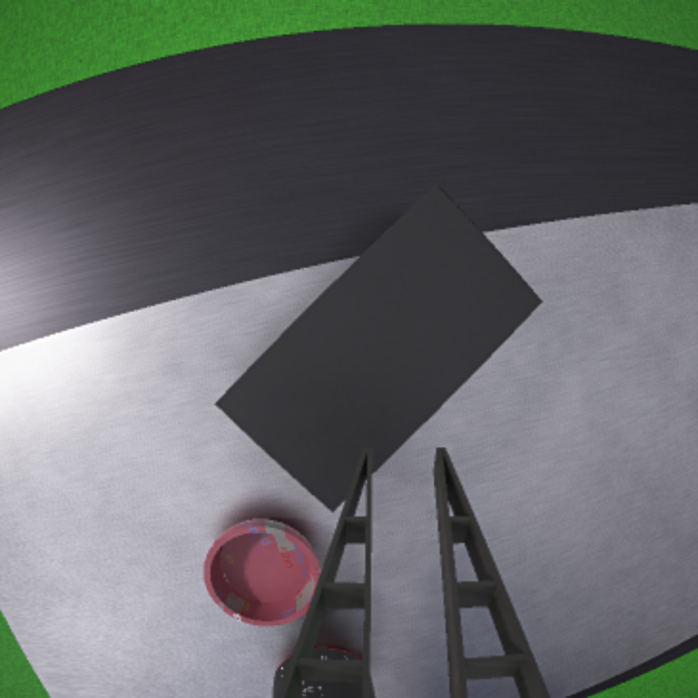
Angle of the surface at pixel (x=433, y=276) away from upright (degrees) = 90°
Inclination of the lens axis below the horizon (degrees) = 84°
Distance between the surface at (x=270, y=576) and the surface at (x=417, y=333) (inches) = 6.8 inches
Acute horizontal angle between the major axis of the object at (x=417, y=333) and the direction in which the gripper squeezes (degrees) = 45°
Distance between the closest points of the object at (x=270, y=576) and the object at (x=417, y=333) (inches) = 1.4 inches
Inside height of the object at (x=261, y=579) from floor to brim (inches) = 0.6 inches
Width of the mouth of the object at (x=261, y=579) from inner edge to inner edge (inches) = 2.3 inches
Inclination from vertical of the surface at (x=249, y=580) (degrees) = 90°
